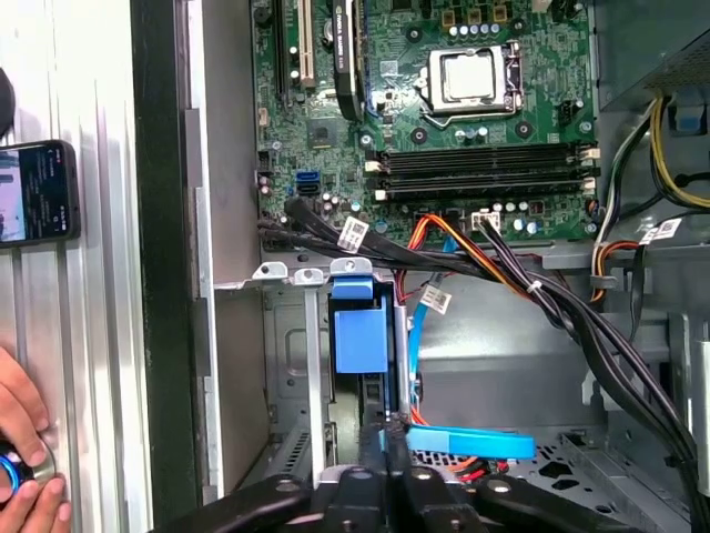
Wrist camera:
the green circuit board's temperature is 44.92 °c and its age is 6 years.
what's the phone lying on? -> it's on a ridged, silvery metal surface next to the open computer case.
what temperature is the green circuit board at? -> it's at 44.92 °c.
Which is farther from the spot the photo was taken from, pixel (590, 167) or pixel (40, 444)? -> pixel (40, 444)
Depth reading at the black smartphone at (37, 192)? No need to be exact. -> 14 inches
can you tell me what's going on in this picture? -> a black gripper is reaching into an open computer case with a green circuit board, bundled cables and blue plastic parts, while someone's hand and a phone are off to the left.
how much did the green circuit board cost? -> i can't tell its price from a photo.
